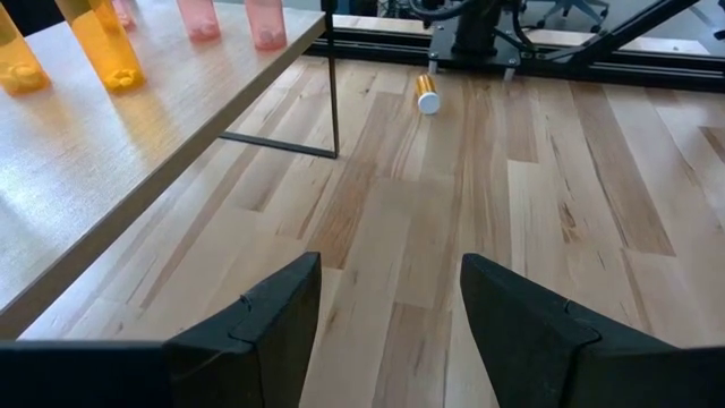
Give the straight-line distance between the orange medicine bottle at (102, 27) and the tool tip. Approximately 211mm
Give the straight-line distance between the white cap and the tool tip. Approximately 374mm
Give the straight-line distance between the pink medicine bottle at (273, 33) and the tool tip. Approximately 201mm
